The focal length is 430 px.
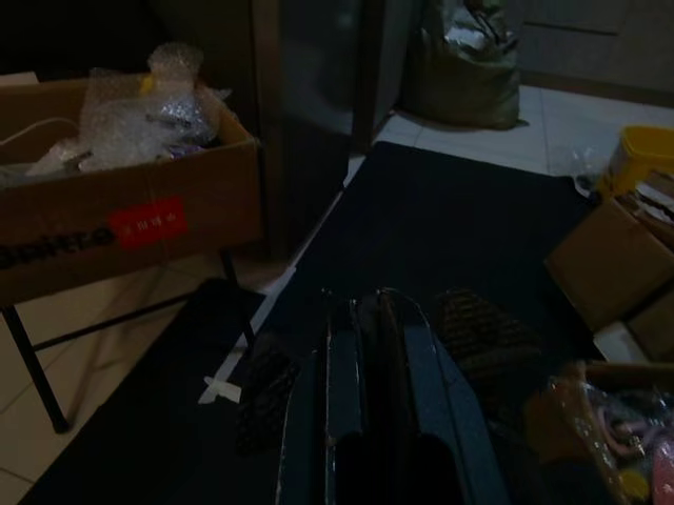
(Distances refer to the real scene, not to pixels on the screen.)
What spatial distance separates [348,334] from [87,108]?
73.9 centimetres

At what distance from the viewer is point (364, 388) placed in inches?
2.85

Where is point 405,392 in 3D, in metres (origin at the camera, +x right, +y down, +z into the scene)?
(0.011, 0.024, 0.069)

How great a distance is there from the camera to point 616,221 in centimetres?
97.9

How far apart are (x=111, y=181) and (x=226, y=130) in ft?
0.69

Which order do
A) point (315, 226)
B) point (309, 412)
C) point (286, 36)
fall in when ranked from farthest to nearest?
point (315, 226), point (286, 36), point (309, 412)

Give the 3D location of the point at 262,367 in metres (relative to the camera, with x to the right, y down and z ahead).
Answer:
(-0.020, 0.031, 0.110)

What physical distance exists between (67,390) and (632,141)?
168.4 centimetres

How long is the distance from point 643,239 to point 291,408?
106.8 cm

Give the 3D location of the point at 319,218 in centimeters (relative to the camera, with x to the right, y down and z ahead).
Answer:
(-6.0, -8.9, 134.5)

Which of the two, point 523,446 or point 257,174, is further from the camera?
point 257,174

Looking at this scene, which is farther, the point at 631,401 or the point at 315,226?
the point at 315,226

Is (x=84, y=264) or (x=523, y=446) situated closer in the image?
(x=523, y=446)

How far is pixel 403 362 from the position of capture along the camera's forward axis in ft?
0.24

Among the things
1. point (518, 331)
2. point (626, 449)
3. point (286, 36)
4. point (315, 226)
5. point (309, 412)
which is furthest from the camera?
point (315, 226)

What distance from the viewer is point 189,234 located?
63.5 centimetres

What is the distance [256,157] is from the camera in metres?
0.62

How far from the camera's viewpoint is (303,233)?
1.25 m

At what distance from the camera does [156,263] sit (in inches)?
25.14

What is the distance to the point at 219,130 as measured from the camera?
690 mm

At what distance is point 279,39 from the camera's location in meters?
0.81

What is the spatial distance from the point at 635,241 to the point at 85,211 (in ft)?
3.40

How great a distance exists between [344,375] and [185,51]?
0.80 m
